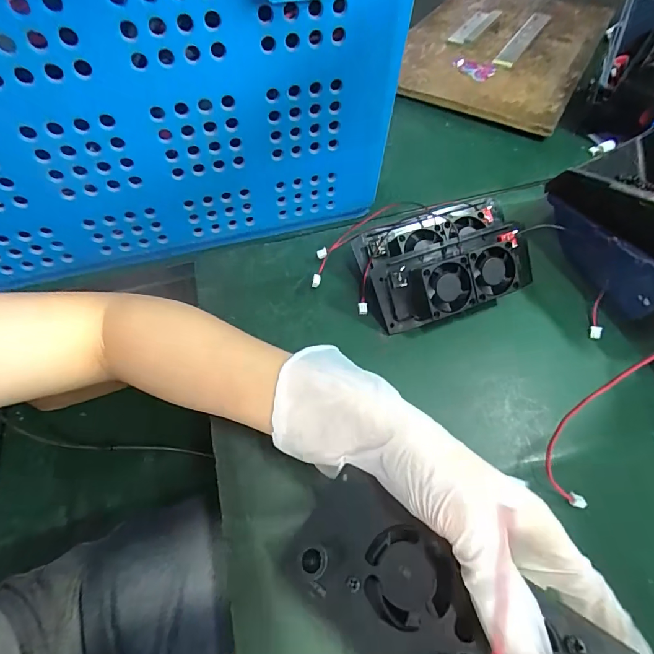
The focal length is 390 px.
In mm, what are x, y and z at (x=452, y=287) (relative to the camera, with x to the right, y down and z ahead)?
(95, -30, 298)

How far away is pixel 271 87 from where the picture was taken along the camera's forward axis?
0.832 feet

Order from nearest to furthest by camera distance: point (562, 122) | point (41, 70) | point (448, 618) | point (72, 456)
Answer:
point (448, 618)
point (41, 70)
point (562, 122)
point (72, 456)

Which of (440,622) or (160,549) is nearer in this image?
(440,622)

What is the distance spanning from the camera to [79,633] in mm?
351

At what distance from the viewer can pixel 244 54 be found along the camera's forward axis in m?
0.235

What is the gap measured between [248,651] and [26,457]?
0.995 meters

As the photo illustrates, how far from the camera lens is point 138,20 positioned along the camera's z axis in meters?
0.209

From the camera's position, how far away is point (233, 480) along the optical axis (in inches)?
9.79

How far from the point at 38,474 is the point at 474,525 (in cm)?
111.6

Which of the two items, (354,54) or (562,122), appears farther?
(562,122)

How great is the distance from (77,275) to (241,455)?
21.9cm

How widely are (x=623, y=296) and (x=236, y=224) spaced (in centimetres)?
31.8

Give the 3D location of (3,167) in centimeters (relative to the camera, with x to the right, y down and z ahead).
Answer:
(-20.1, -9.9, 24.5)

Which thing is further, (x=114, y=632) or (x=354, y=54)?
(x=114, y=632)

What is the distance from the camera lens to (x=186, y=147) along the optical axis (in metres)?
0.271

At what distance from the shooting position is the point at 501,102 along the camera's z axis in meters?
0.468

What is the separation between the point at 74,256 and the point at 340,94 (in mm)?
242

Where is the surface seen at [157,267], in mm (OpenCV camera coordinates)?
(-152, -54, 355)

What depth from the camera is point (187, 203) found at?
31.1cm

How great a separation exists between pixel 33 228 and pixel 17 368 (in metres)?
0.118

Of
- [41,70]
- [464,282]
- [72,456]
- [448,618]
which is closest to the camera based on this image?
[448,618]

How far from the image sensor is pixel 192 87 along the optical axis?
0.241m
